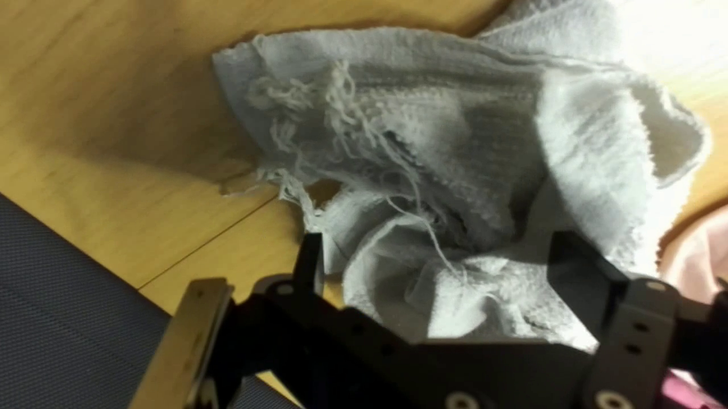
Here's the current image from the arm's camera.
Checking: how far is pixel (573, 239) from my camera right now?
That's 6.0 inches.
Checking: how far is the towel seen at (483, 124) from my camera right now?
That's 6.5 inches.
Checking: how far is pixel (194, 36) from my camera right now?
That's 6.8 inches.
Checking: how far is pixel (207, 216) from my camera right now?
That's 8.8 inches.
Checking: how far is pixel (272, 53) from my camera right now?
That's 6.8 inches.
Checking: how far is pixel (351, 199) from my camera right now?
That's 8.2 inches.
